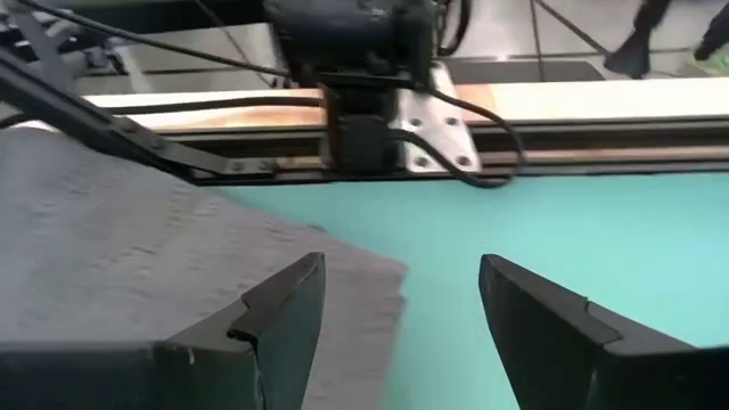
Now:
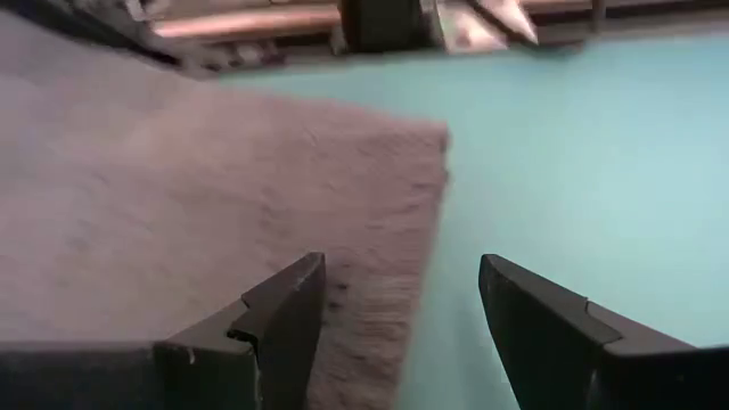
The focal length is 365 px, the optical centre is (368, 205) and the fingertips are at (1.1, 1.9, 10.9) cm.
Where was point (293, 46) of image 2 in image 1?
[284, 165]
